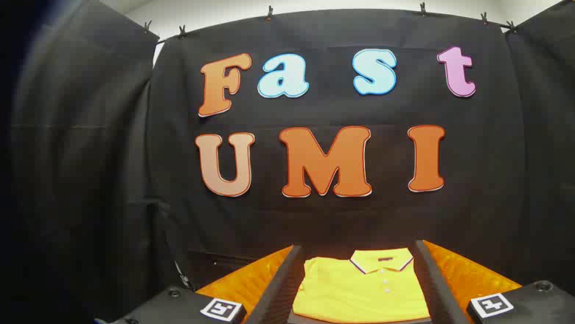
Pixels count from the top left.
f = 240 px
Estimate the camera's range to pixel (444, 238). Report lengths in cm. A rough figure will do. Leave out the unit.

89

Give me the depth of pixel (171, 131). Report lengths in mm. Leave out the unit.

1199

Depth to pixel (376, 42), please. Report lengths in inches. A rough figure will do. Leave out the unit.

40

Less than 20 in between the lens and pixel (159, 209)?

No.

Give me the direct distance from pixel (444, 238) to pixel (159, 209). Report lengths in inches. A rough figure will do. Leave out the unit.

55

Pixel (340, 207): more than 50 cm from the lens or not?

Yes.

